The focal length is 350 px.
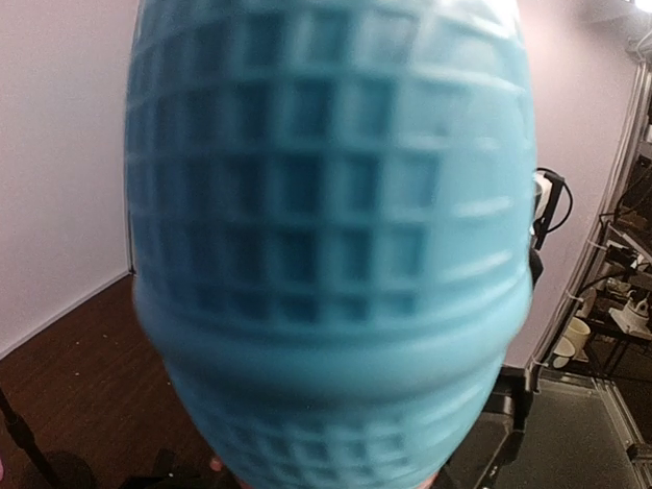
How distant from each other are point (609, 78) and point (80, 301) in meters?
1.189

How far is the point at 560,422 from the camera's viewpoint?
52.8 centimetres

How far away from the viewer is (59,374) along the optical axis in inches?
18.09

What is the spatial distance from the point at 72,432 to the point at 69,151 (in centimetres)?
53.0

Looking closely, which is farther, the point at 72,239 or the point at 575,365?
the point at 575,365

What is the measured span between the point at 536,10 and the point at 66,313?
1109mm

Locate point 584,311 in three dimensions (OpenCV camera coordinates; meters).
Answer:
(0.865, 0.216, 0.937)

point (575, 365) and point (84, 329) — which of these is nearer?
point (84, 329)

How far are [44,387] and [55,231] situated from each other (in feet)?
1.046

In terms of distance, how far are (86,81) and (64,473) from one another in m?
0.704

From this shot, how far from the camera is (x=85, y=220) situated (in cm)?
66.2

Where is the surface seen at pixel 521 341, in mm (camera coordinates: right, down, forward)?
(427, 209, 664)

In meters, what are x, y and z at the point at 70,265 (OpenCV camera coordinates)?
(-0.565, 0.040, 0.633)

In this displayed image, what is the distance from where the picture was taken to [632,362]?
1.307 metres

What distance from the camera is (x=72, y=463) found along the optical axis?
0.316m

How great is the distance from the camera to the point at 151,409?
1.504 ft

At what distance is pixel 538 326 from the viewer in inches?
25.29

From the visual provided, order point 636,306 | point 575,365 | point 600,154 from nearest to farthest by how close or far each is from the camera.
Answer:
point 600,154 < point 575,365 < point 636,306

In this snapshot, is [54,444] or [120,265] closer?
[54,444]

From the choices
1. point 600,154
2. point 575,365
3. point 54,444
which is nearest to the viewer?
point 54,444

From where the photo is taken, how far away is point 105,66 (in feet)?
1.955

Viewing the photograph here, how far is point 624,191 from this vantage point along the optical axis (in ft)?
1.576

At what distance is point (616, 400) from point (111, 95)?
1.377 m
